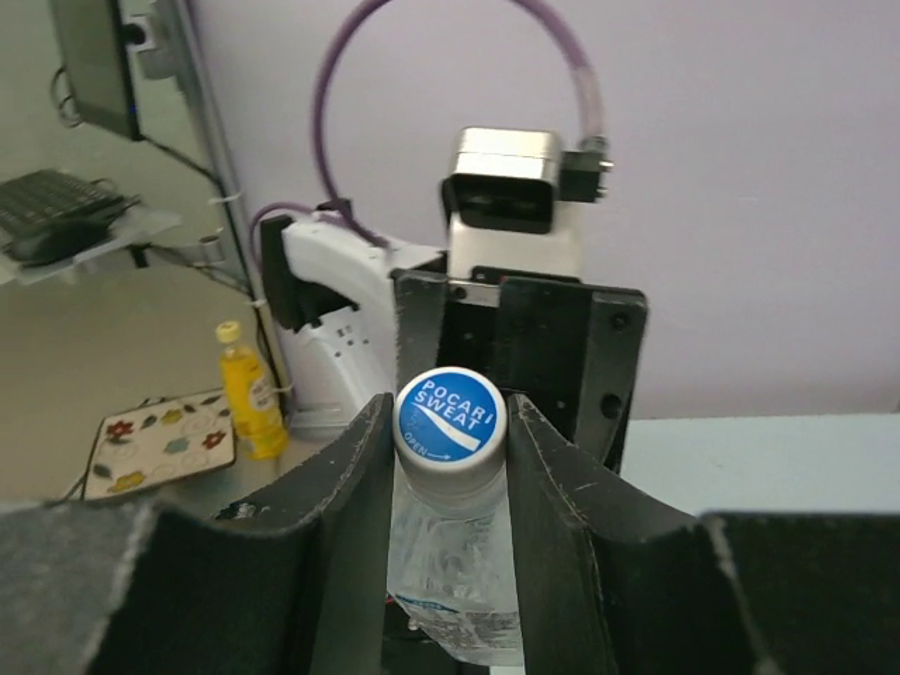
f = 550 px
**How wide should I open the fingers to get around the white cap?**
0.8 inches

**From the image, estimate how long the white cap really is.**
1.4 inches

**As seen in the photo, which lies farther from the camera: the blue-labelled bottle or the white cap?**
the blue-labelled bottle

